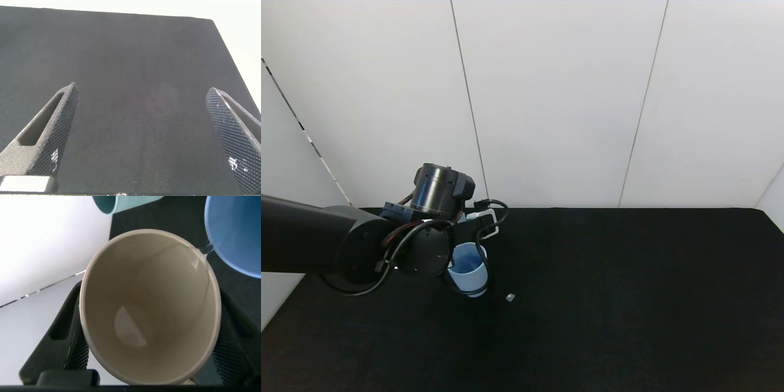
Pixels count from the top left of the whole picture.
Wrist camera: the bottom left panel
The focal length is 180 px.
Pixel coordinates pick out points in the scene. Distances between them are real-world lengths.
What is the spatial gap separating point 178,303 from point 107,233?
400 mm

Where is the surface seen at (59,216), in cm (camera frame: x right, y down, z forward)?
(-14.8, -16.1, 36.1)

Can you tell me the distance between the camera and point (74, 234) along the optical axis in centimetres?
41.7

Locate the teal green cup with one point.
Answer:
(121, 202)

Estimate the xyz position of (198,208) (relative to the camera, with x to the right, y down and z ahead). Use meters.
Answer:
(0.091, -0.114, 0.234)

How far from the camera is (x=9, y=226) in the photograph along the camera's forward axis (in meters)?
0.326

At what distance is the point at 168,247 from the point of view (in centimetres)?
9.5

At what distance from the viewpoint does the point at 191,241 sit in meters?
0.266

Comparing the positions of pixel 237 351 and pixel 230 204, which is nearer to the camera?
pixel 237 351

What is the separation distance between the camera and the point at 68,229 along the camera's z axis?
1.295ft

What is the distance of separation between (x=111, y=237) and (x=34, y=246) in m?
0.192

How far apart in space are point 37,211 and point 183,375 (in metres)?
0.378

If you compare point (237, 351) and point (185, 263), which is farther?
point (185, 263)

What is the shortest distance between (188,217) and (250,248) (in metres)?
0.135

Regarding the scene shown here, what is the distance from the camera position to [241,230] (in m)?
0.147

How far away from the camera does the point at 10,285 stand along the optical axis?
0.429 m

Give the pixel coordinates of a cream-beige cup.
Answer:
[148,305]

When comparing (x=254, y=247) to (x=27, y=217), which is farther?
(x=27, y=217)

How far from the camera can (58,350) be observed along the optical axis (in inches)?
2.81
